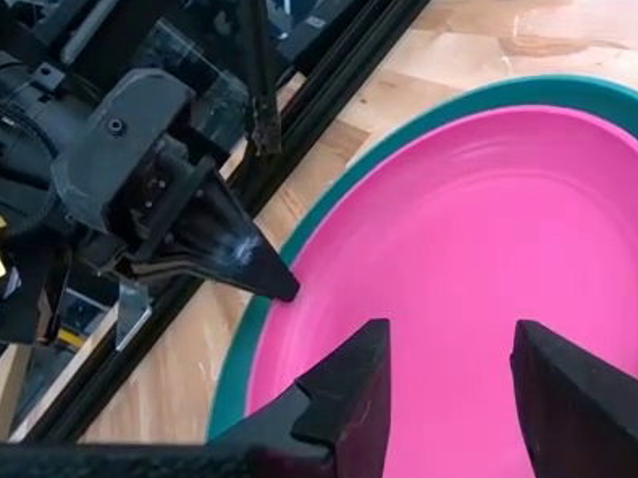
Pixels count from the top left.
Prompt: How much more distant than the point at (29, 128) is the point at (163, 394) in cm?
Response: 19.8 centimeters

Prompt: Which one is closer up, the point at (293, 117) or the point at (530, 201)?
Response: The point at (530, 201)

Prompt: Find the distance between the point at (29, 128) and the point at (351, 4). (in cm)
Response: 38.5 centimeters

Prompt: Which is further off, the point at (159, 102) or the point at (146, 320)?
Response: The point at (146, 320)

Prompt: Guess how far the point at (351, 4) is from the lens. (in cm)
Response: 53.7 centimeters

